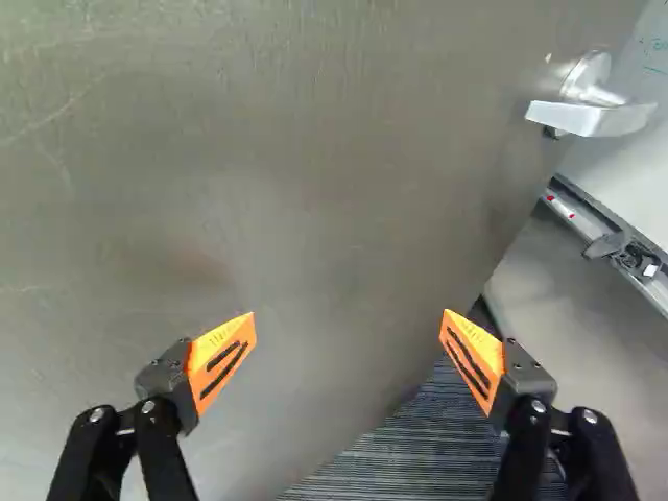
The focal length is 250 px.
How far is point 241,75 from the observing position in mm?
114

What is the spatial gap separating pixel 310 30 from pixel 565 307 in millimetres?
1222

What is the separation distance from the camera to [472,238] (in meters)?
0.348

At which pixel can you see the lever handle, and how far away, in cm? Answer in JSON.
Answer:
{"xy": [592, 117], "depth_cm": 19.5}

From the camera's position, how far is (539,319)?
103.8cm

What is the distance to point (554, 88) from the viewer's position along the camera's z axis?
23.7 centimetres

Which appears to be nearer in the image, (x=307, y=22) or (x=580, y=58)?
(x=307, y=22)

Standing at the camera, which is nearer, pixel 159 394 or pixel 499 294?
pixel 159 394

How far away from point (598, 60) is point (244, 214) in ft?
1.191

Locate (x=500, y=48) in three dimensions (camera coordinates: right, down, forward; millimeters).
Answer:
(114, -153, 176)

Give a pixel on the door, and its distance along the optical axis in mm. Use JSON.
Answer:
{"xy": [260, 157], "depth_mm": 140}

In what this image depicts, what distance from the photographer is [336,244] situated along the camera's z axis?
21.6 centimetres

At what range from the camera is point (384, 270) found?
0.282 m

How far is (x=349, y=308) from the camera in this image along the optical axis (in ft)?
0.966

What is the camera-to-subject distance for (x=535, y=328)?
104.6 centimetres

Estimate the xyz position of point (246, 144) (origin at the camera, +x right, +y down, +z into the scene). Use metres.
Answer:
(-0.051, -0.062, 0.132)

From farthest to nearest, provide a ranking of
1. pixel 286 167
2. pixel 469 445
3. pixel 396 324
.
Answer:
pixel 469 445
pixel 396 324
pixel 286 167

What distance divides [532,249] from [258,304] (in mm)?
1294

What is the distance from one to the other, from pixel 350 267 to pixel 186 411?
166mm
